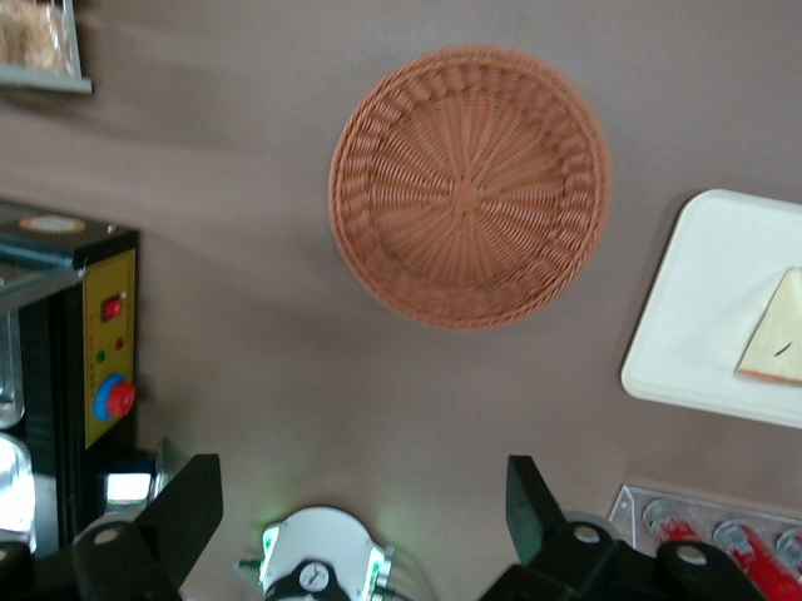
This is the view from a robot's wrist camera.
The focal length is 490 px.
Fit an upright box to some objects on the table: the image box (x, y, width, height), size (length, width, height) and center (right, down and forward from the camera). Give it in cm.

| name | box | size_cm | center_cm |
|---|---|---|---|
| brown wicker basket | [330, 45, 282, 284] | [28.3, 28.0, 6.0] | [7.1, -11.3, 53.5] |

